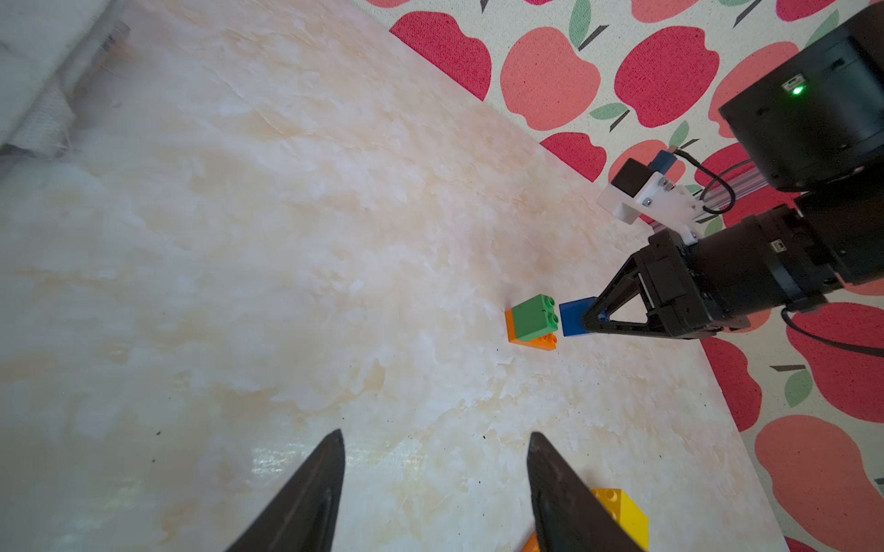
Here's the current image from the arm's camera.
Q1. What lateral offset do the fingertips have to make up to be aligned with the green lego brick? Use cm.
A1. right 9 centimetres

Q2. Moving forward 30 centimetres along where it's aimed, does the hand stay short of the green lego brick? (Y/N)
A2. N

